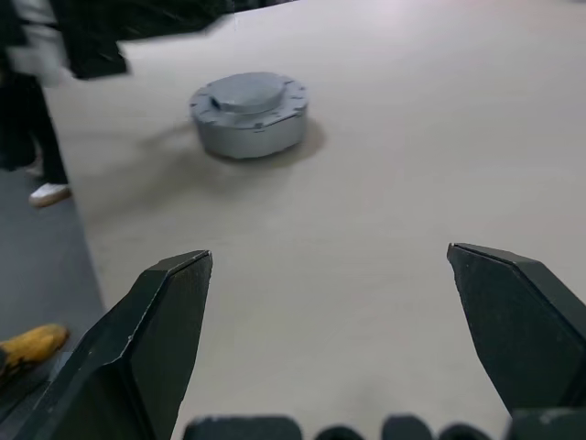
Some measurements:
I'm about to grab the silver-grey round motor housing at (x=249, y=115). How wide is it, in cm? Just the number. 8.9
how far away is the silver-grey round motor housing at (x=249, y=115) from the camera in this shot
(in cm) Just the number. 27.9
